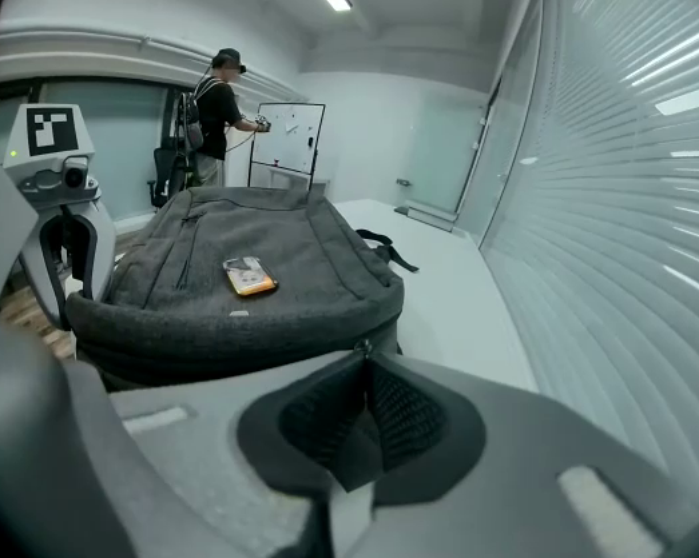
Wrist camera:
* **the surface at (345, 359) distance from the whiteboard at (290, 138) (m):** 3.13
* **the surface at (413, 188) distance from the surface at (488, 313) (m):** 2.73
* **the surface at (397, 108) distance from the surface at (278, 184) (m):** 2.21
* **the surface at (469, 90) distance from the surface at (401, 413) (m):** 3.41
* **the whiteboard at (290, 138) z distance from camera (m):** 2.38
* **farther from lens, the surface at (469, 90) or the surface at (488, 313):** surface at (469, 90)
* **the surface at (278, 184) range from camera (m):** 3.06
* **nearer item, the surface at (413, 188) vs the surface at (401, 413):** surface at (401, 413)
